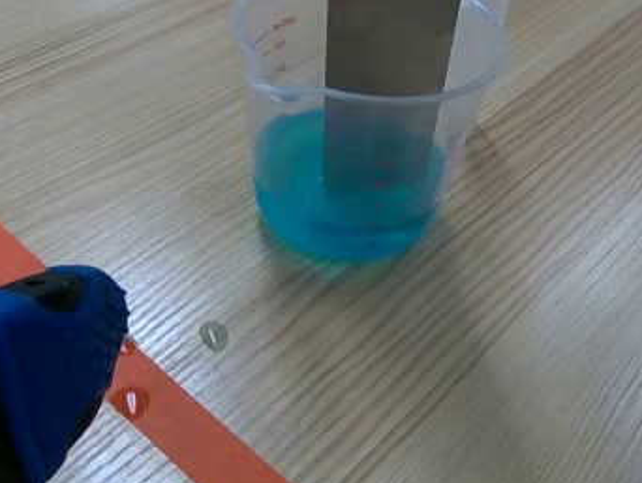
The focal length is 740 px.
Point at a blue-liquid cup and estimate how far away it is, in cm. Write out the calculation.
Location: (351, 181)
Edges: (249, 105), (474, 122)
Span in pixels = sqrt((474 - 249)^2 + (122 - 105)^2) = 226 px
True span: about 7.8 cm
Distance from the camera = focal length * true span / span in pixels = 740 * 7.8 / 226 = 25.5 cm
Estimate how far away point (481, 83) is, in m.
0.24
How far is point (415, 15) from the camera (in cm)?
22.9
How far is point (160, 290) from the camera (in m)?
0.28
